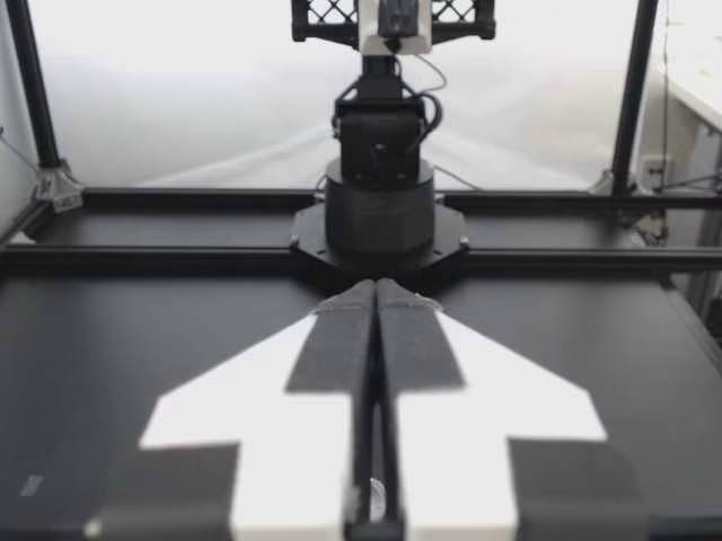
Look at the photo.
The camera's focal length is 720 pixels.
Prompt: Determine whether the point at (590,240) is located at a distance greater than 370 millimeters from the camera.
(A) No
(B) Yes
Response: B

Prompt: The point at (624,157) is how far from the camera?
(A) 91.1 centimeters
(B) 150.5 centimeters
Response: A

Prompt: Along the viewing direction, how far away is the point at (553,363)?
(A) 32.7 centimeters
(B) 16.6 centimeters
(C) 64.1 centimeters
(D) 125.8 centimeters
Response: C

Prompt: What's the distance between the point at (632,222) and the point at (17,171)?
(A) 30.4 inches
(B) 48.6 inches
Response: A

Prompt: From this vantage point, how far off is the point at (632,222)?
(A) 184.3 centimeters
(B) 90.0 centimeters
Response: B

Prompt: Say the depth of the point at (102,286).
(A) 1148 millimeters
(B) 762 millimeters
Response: B

